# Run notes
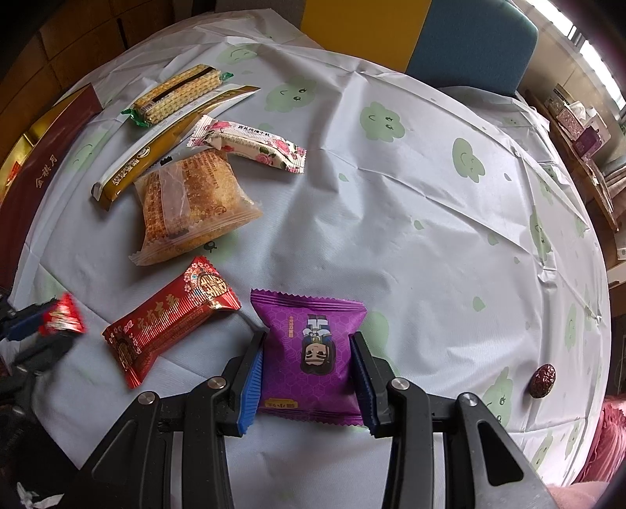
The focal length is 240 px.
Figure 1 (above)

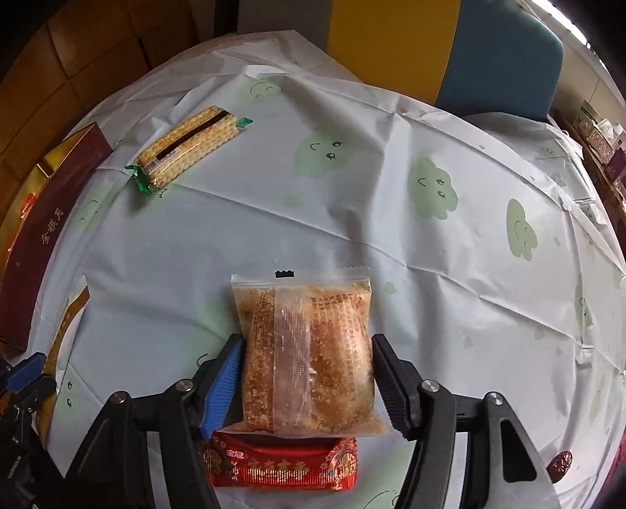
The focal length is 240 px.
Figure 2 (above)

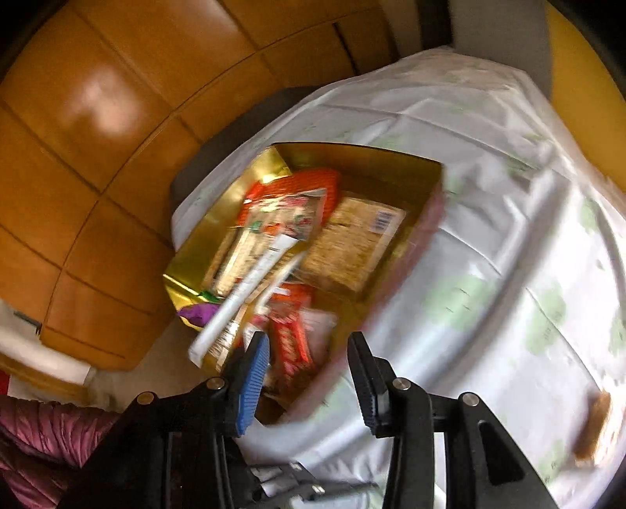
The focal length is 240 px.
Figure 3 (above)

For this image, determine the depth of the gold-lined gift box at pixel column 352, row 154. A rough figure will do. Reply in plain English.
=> Estimated at 273 millimeters.
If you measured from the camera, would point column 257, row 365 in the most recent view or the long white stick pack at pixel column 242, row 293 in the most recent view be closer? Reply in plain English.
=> I'd say point column 257, row 365 in the most recent view.
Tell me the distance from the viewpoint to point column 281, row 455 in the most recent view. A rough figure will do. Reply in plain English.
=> Roughly 181 millimeters.
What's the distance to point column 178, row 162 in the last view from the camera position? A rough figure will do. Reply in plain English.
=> Estimated at 707 millimeters.
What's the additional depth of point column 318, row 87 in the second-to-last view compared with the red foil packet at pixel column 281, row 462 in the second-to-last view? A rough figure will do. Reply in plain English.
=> 124 millimeters.
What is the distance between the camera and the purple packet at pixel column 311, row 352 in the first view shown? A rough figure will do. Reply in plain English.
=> It's about 95 millimeters away.
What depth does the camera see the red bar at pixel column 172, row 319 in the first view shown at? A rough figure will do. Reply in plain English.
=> Around 102 millimeters.
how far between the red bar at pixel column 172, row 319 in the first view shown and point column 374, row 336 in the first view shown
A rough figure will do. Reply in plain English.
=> It comes to 105 millimeters.
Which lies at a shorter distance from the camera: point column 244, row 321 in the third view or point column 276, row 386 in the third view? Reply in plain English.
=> I'd say point column 276, row 386 in the third view.
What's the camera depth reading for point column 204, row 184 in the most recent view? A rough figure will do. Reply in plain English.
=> Close to 504 millimeters.
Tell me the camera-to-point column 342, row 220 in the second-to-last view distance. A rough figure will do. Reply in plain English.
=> I'd estimate 146 millimeters.
